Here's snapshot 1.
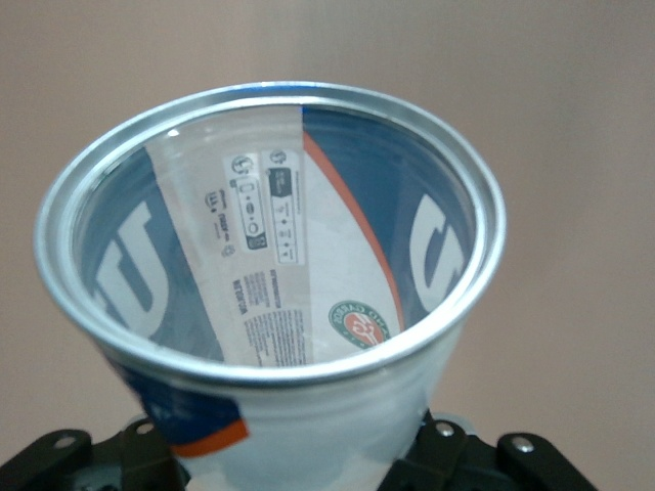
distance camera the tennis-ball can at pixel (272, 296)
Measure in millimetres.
176 mm
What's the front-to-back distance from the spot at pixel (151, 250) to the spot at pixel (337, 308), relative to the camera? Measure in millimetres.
45 mm
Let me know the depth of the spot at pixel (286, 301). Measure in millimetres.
179 mm
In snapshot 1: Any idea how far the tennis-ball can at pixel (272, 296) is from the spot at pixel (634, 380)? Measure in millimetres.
292 mm
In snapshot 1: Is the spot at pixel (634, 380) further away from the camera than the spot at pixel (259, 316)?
yes
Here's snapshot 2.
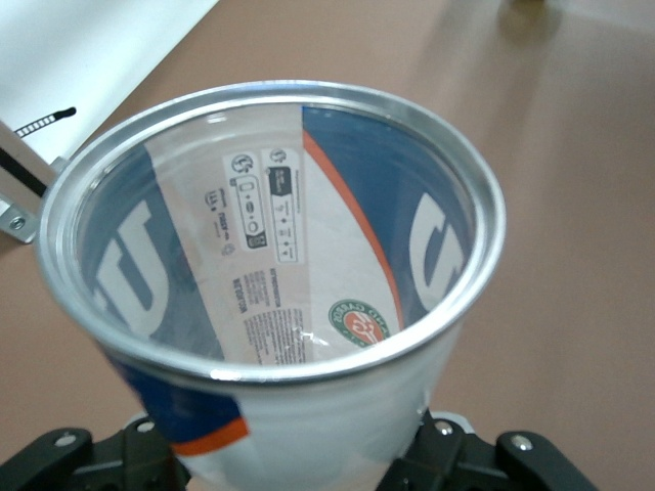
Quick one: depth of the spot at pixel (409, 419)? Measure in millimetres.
93 mm
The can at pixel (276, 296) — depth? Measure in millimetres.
168 mm
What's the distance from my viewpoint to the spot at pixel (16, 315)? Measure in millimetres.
296 mm
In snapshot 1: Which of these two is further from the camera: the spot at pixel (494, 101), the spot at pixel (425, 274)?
the spot at pixel (494, 101)
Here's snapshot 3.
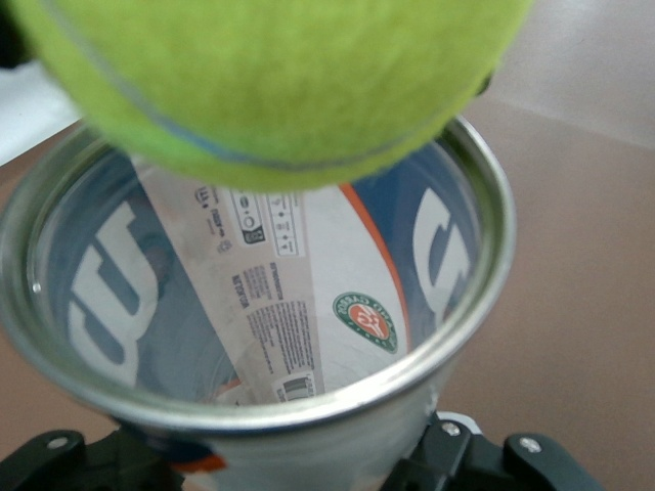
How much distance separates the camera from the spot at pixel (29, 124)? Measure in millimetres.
413 mm
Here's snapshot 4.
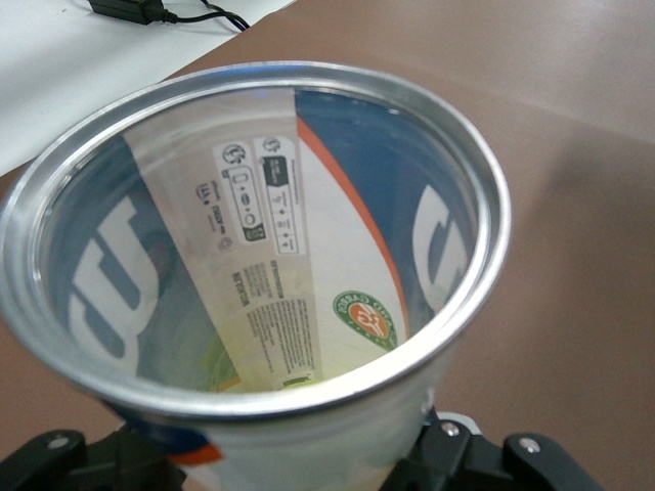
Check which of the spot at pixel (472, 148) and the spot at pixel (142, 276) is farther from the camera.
the spot at pixel (142, 276)
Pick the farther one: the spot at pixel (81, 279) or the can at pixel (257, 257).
the can at pixel (257, 257)
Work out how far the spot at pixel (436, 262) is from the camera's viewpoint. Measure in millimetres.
128 mm
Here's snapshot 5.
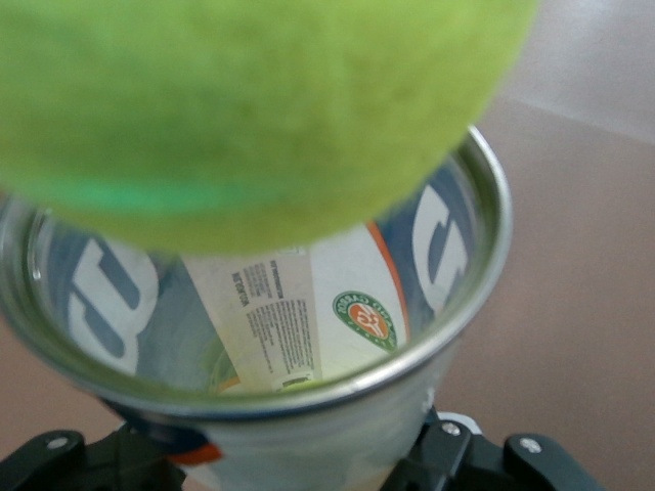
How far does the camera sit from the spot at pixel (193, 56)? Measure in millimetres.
80 mm
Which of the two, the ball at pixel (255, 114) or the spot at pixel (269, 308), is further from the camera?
the spot at pixel (269, 308)
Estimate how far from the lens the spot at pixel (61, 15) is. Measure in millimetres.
72 mm
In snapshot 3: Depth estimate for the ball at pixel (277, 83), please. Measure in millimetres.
60 mm
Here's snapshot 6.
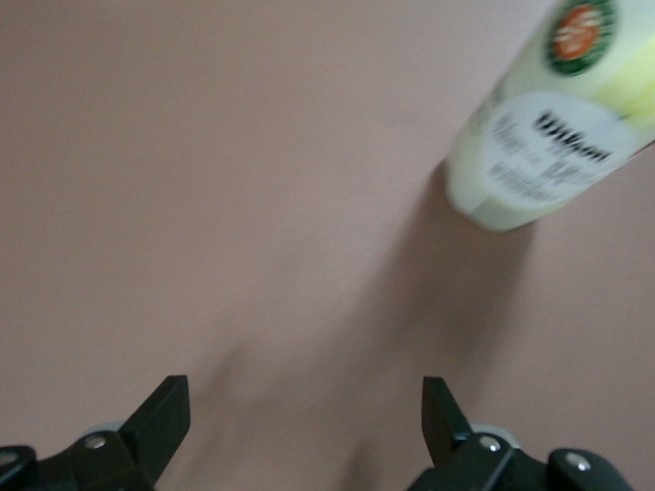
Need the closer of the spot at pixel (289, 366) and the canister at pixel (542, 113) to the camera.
the canister at pixel (542, 113)
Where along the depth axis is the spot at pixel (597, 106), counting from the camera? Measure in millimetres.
133 mm
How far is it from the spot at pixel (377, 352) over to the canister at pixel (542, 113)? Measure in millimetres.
125 mm
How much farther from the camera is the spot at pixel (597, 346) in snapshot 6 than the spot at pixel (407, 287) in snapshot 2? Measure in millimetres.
69 mm
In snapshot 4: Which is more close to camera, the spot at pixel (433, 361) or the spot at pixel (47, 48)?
the spot at pixel (433, 361)
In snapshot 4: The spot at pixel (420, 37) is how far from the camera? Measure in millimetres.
501 mm
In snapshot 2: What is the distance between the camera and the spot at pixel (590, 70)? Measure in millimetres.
388 mm
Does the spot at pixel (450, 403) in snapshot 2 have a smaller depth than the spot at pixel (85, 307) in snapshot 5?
no
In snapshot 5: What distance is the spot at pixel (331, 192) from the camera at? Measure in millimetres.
100 mm
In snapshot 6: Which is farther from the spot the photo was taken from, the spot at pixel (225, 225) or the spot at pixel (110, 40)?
the spot at pixel (110, 40)
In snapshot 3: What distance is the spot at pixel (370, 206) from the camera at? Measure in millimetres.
135 mm
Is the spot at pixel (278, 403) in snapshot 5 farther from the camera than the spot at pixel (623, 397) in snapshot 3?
no
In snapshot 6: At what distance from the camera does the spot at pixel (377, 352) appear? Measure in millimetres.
192 mm
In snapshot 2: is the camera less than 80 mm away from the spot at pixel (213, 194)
no
